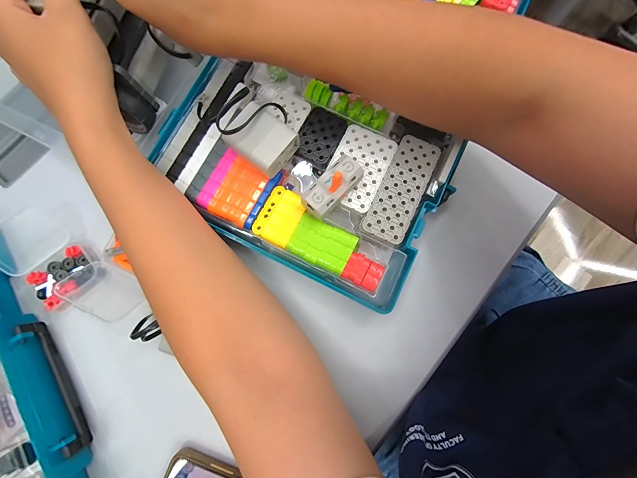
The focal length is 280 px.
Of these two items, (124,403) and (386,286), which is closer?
(386,286)

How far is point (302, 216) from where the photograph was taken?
0.25 m

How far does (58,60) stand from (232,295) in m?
0.20

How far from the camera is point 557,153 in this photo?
18.6 cm

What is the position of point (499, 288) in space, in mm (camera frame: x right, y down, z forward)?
(254, 70, 396)

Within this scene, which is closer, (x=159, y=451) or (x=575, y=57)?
(x=575, y=57)

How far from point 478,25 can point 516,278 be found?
337 mm

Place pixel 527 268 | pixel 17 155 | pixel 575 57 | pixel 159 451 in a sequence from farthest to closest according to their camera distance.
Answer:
pixel 527 268
pixel 17 155
pixel 159 451
pixel 575 57

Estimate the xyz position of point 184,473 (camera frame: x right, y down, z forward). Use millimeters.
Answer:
(-116, 203, 244)

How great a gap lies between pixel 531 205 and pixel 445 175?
104mm

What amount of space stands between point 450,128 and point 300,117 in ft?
0.44

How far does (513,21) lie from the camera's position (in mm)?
179

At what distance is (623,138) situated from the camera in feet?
0.51

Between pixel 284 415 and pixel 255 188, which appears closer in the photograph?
pixel 284 415

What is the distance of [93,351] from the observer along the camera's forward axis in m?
0.27

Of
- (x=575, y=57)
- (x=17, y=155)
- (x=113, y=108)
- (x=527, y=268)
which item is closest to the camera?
(x=575, y=57)

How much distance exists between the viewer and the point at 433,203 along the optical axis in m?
0.25

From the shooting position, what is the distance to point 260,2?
201 mm

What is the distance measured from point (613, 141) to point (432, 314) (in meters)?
0.18

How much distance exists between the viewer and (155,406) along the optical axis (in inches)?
10.72

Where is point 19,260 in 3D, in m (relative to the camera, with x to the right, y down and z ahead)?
(-0.295, 0.021, 0.278)

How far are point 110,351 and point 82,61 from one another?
249mm

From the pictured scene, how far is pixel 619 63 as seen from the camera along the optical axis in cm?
16.4
